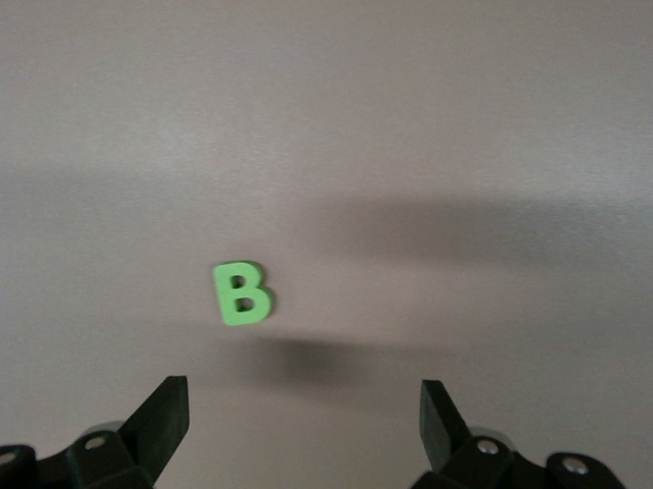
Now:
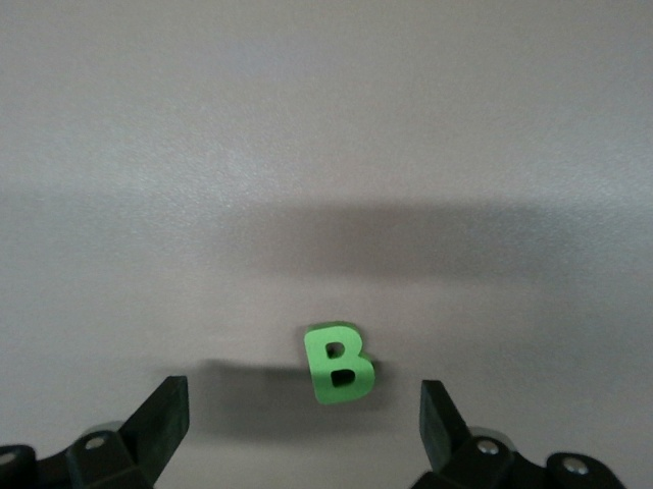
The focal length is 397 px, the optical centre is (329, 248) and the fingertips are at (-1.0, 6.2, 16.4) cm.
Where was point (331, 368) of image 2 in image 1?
[234, 296]
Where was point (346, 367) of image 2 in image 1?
[246, 296]
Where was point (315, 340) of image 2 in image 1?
[221, 274]
